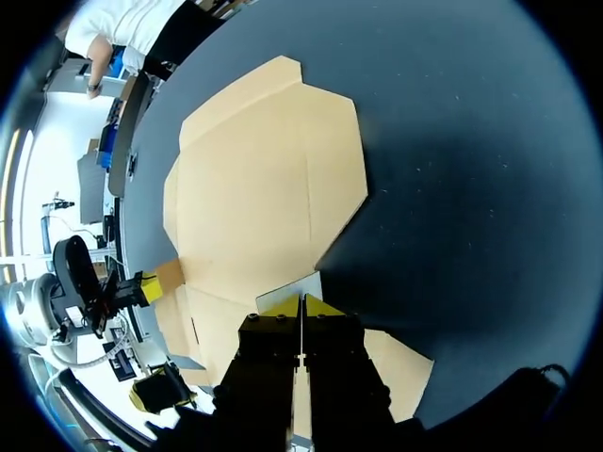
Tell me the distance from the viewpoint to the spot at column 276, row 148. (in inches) Roughly 5.4 in from the viewpoint.
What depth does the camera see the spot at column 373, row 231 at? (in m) Close to 0.107 m.
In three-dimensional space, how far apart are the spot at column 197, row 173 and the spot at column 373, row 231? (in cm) approx 18.9 cm
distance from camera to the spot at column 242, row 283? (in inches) About 6.3 in.
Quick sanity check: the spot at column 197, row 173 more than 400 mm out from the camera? nope
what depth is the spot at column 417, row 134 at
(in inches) 3.6 in from the camera.
